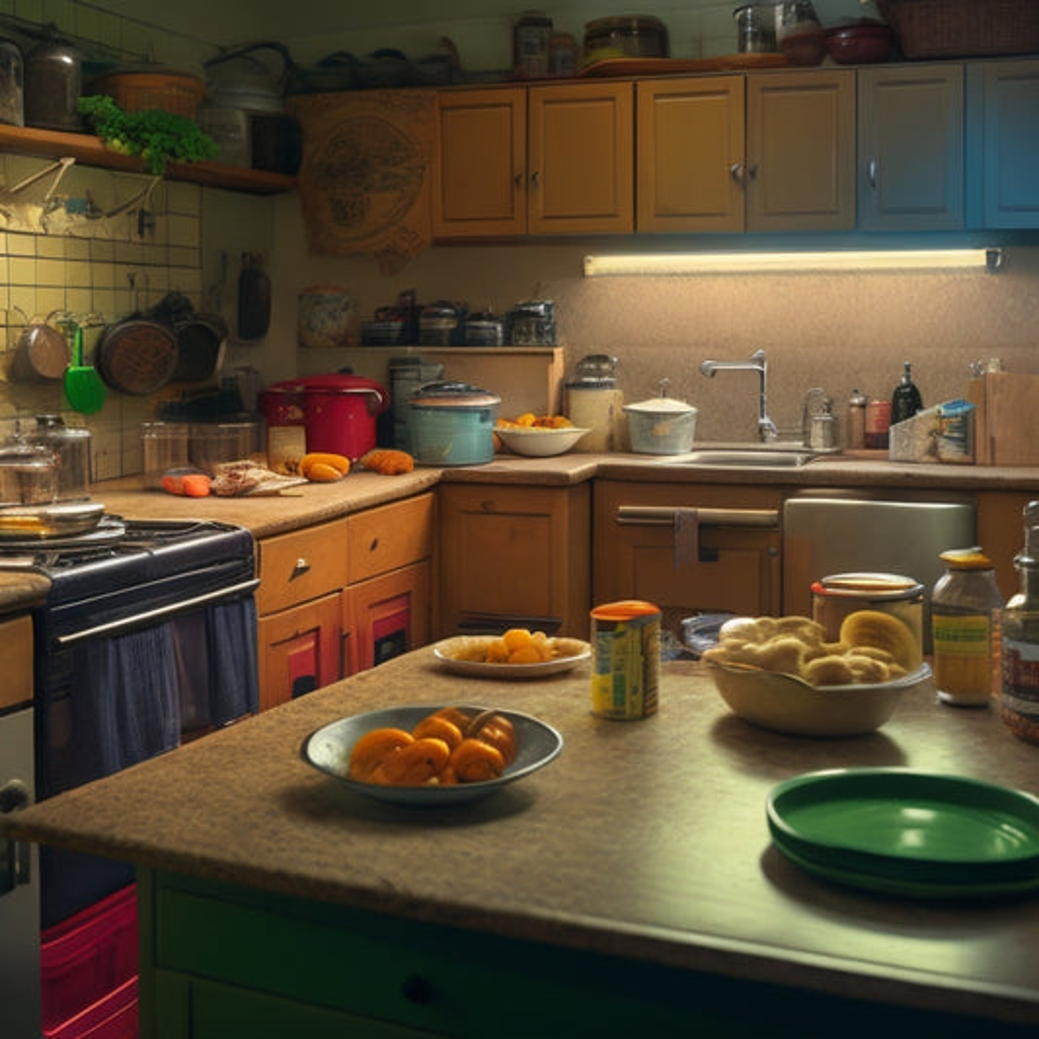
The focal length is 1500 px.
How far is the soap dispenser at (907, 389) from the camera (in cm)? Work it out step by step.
Edges: (907, 361), (905, 420)
Physical span ≈ 18.6 cm
Span in the image = √((907 − 905)² + (420 − 361)²) = 59 px
Distance = focal length × physical span ÷ span in the image = 1500 × 18.6 ÷ 59 = 472.9 cm
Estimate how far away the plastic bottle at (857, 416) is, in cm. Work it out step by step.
Edges: (857, 390), (855, 450)
Physical span ≈ 19.3 cm
Span in the image = √((857 − 855)² + (450 − 390)²) = 60 px
Distance = focal length × physical span ÷ span in the image = 1500 × 19.3 ÷ 60 = 482.5 cm
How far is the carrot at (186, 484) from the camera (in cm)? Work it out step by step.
Edges: (161, 484), (210, 485)
Physical span ≈ 13.2 cm
Span in the image = √((210 − 161)² + (485 − 484)²) = 49 px
Distance = focal length × physical span ÷ span in the image = 1500 × 13.2 ÷ 49 = 404.1 cm
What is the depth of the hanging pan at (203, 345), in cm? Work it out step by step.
Edges: (200, 313), (200, 385)
Physical span ≈ 23.2 cm
Span in the image = 385 − 313 = 72 px
Distance = focal length × physical span ÷ span in the image = 1500 × 23.2 ÷ 72 = 483.3 cm
